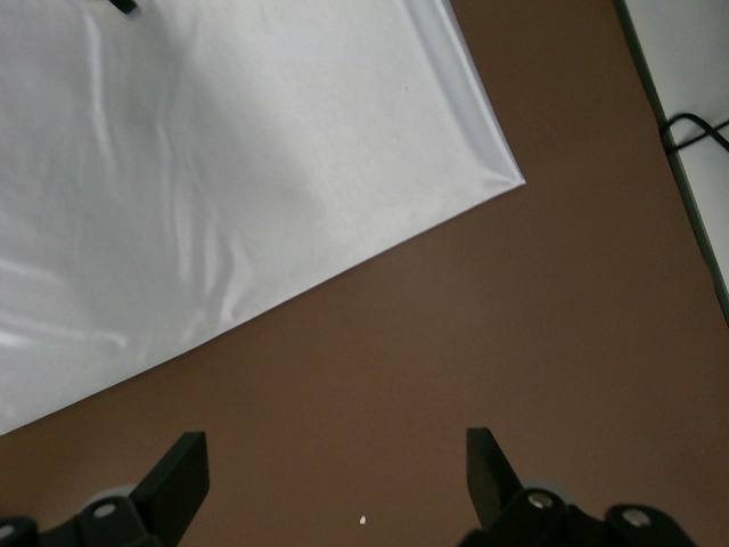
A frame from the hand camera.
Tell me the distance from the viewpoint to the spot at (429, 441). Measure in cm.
55.2 centimetres

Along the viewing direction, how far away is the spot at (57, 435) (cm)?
52.4 centimetres

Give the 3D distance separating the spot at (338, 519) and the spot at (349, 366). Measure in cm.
20.8 centimetres

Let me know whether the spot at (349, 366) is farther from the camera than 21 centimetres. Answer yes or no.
yes

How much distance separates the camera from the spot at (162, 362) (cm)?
51.5 centimetres

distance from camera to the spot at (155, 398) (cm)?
52.3 centimetres

